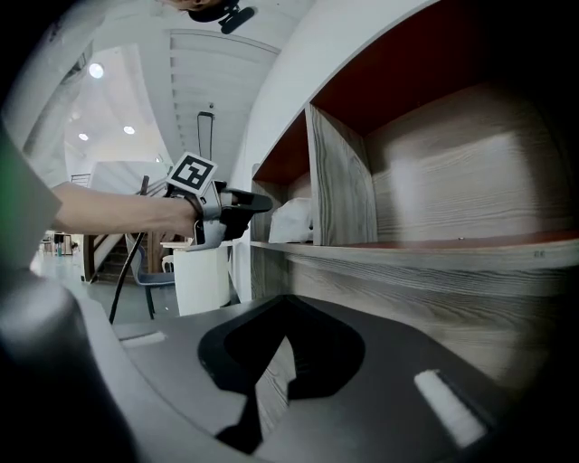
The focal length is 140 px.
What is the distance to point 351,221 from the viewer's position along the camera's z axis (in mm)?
144

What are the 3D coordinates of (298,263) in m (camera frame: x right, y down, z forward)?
(0.019, 0.082, 0.344)

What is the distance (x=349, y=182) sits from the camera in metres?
0.148

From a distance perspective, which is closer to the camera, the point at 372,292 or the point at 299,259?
the point at 372,292

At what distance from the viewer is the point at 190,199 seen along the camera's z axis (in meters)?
0.173

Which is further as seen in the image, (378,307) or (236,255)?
(236,255)

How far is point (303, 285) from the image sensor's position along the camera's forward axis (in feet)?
1.056

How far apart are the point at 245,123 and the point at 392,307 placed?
1.999 m

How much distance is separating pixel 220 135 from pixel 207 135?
14.11 inches

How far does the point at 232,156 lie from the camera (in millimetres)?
2001

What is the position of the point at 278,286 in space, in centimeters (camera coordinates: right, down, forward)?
(-3.6, 16.0, 38.3)

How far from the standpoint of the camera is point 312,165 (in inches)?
5.04

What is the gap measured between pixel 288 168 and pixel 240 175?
1.223 meters

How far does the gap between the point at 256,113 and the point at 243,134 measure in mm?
537

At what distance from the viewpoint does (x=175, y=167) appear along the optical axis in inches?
6.13

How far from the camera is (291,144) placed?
214 millimetres

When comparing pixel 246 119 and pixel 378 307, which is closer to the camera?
pixel 378 307
